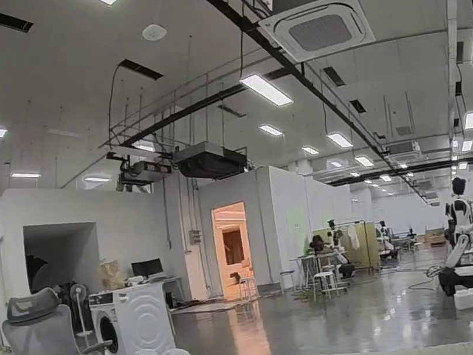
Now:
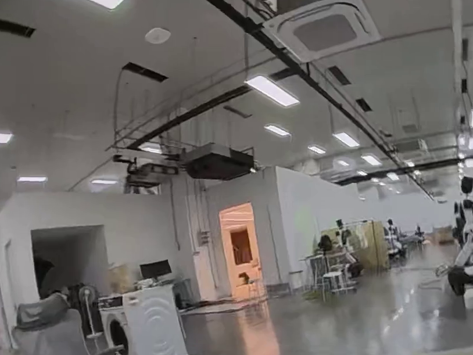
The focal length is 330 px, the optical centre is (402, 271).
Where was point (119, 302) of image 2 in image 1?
[110, 299]
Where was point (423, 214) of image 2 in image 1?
[416, 216]
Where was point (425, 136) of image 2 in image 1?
[418, 138]
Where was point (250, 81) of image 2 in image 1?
[245, 80]
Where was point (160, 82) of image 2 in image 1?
[155, 80]
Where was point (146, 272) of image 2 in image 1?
[137, 270]
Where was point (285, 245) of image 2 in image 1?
[276, 245]
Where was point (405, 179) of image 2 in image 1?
[398, 181]
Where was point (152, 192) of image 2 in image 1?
[145, 190]
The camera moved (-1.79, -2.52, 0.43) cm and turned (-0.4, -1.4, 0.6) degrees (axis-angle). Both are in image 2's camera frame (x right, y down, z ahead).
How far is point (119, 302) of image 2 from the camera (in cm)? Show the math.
Same point in image 1: (110, 299)
Lens distortion: too large to triangulate
Estimated depth ~ 207.3 cm
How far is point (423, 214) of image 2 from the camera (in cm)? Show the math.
Same point in image 1: (416, 216)
Lens distortion: small
Corrected for the turn = (416, 216) rotated by (0.4, 1.4, -0.6) degrees = (424, 213)
Parallax in x = 424 - 423 = 1 px, too small to triangulate
Estimated depth ~ 734.4 cm
